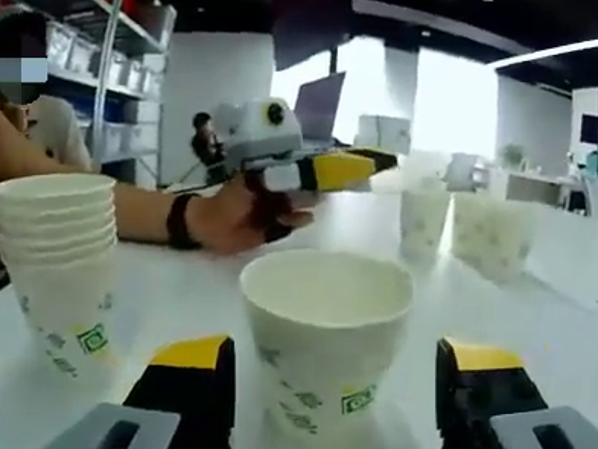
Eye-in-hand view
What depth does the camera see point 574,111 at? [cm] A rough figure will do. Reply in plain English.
From the lens, point 574,111 is about 436 cm away.
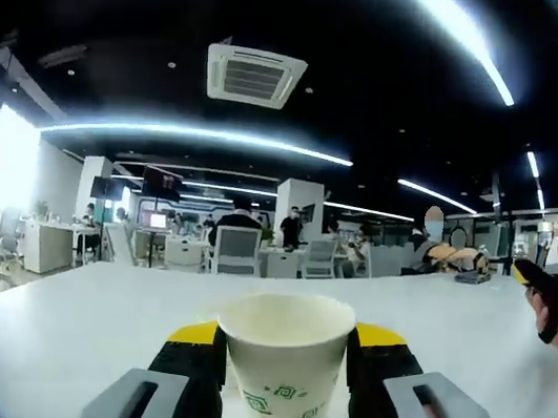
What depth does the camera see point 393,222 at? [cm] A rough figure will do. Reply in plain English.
From the lens, point 393,222 is about 516 cm away.
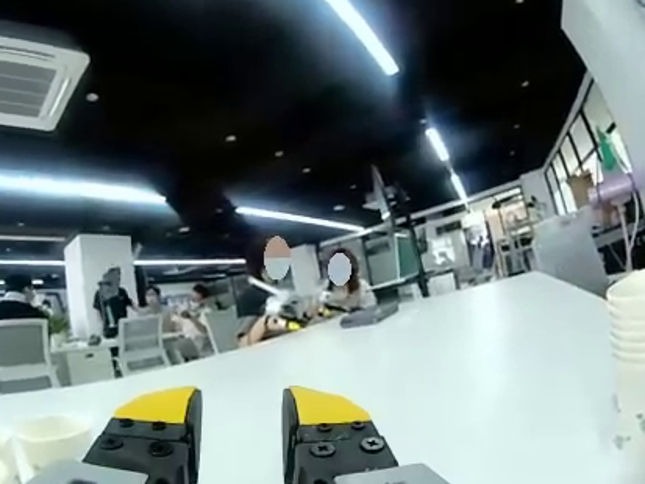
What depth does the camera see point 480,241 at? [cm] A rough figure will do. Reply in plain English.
From the lens, point 480,241 is about 525 cm away.
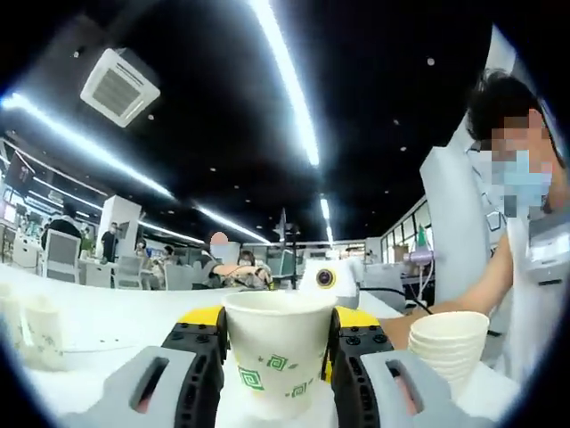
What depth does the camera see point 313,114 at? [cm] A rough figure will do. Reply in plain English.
From the lens, point 313,114 is about 209 cm away.
